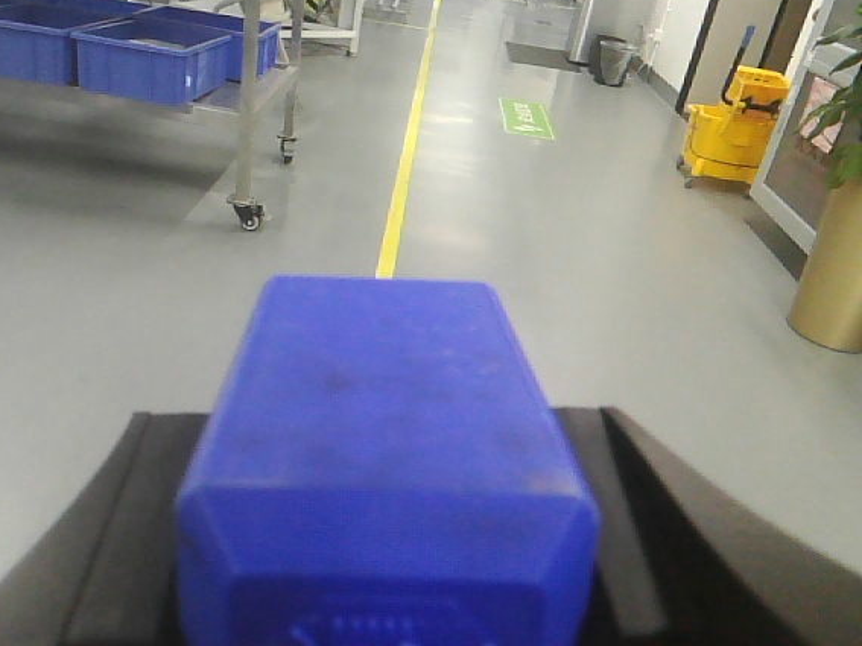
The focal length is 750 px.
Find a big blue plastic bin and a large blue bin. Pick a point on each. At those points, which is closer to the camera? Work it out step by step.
Big blue plastic bin: at (22, 41), depth: about 216.2 cm
Large blue bin: at (383, 490), depth: about 7.4 cm
Comparison: 7.4 < 216.2
Answer: large blue bin
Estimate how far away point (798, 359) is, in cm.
214.5
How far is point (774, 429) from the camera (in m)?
1.830
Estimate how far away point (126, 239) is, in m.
2.202
